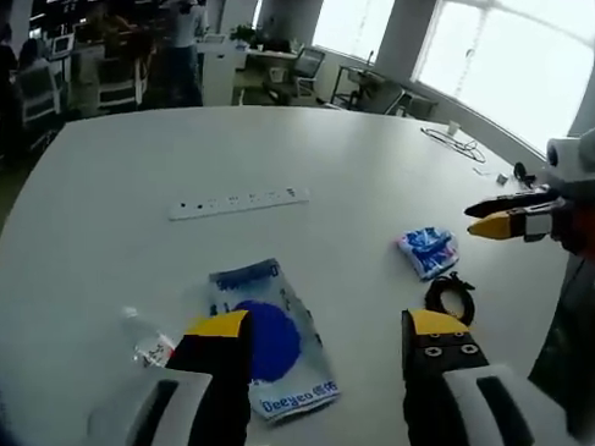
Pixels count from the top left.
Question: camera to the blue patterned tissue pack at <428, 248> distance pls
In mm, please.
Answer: 451

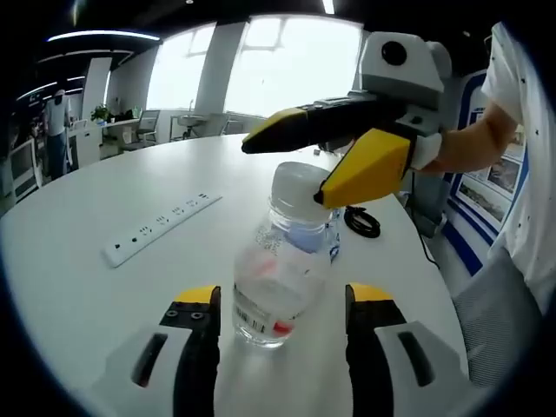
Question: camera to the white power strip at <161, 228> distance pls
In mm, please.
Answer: 264

